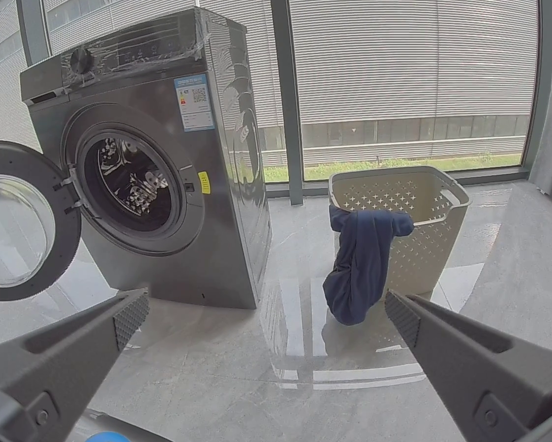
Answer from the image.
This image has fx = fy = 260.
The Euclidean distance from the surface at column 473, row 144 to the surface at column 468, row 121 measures 15.2 centimeters.
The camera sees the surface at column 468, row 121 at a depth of 111.6 centimeters.
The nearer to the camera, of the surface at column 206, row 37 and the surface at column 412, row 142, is the surface at column 206, row 37.
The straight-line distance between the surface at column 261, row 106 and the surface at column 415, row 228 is 88.8 centimeters.
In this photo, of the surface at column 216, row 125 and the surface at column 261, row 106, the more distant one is the surface at column 261, row 106.
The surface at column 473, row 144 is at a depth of 119.4 centimeters.
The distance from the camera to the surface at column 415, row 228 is 61.3 centimeters.
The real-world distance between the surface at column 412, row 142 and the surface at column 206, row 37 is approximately 120.5 centimeters.
